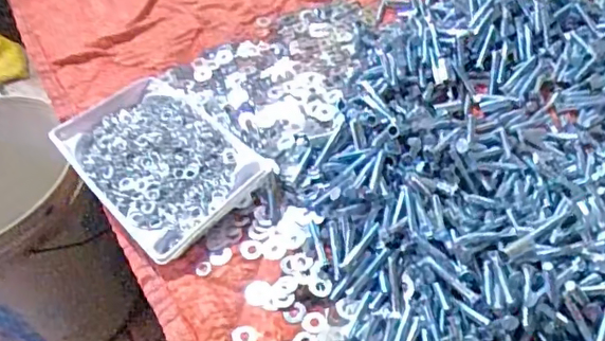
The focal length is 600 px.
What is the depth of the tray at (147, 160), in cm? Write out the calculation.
Edge pixels: (109, 96), (216, 223)
Physical span ≈ 18.6 cm
Span in the image = √((216 − 109)² + (223 − 96)²) = 166 px
Depth = focal length × physical span ÷ span in the image = 600 × 18.6 ÷ 166 = 67.2 cm
